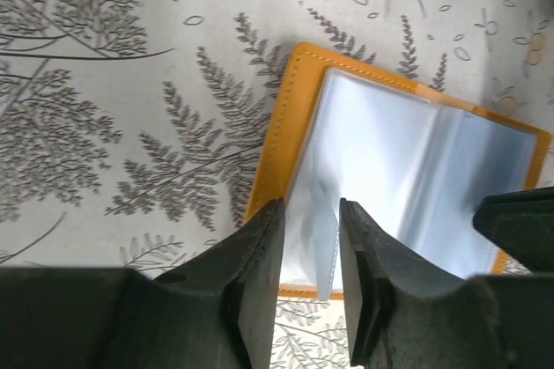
The left/right gap between the gripper fingers and the wallet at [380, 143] measures 1.2 inches to the right.
The range from the camera to the wallet is 6.7 inches.
